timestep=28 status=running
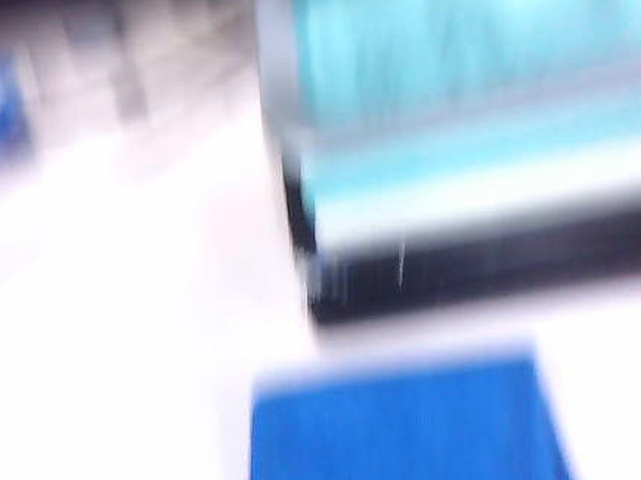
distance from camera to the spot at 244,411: 39.1 cm
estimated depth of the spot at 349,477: 34.8 cm
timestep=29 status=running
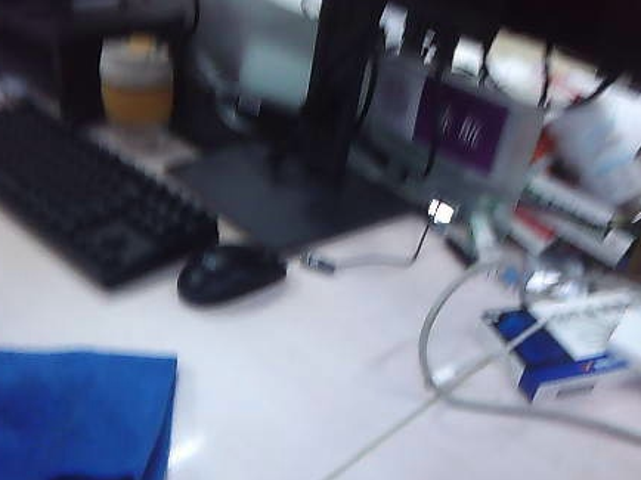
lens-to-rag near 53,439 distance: 44.4 cm
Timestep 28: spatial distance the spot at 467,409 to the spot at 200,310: 17.8 cm
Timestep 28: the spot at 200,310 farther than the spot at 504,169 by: 9.9 cm
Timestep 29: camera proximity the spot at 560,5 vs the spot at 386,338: The spot at 386,338
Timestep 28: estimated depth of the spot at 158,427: 39.8 cm
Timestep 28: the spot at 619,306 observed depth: 36.8 cm
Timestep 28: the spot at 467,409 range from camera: 35.2 cm
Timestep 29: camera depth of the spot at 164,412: 48.0 cm
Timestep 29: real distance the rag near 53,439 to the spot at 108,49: 52.0 cm
